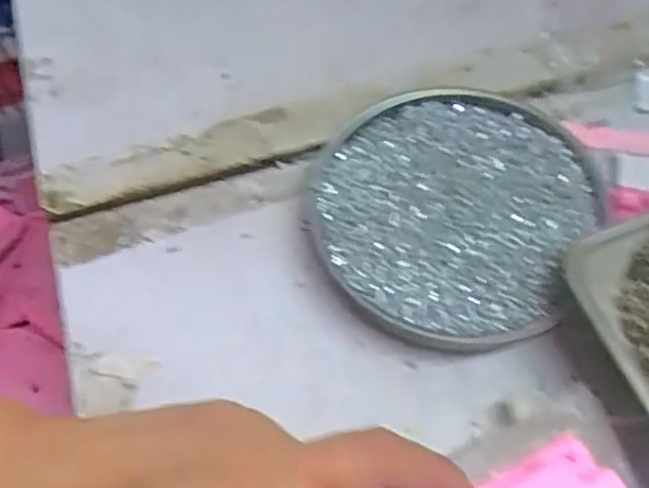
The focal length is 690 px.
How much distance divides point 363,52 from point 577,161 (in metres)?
0.14

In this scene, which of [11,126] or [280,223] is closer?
[280,223]

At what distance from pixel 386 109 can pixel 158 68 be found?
132 millimetres

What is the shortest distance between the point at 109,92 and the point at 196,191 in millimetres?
80

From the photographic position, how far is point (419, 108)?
35.4 cm

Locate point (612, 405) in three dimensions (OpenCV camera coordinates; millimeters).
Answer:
(121, 68, 289)

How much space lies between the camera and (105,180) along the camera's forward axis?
35.4 centimetres

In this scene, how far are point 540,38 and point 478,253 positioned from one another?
0.15m

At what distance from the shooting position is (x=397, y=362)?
0.31m

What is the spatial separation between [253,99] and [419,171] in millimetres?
105

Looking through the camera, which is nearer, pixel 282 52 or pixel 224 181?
pixel 224 181

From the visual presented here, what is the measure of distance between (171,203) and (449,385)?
0.17m

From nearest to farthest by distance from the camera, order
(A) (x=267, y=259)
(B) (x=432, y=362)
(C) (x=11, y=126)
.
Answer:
(B) (x=432, y=362) < (A) (x=267, y=259) < (C) (x=11, y=126)

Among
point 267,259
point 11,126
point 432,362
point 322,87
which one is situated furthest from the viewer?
point 11,126

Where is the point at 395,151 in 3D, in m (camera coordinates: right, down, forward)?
(0.035, -0.046, 0.341)

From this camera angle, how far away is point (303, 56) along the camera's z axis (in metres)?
0.39

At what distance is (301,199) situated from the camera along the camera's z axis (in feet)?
1.14

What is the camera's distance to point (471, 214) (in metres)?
0.33

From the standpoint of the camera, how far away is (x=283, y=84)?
0.38 m

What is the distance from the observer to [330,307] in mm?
326

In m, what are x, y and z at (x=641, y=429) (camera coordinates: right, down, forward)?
(0.132, 0.077, 0.287)

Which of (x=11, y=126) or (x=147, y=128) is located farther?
(x=11, y=126)

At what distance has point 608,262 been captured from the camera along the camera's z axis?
0.930 ft
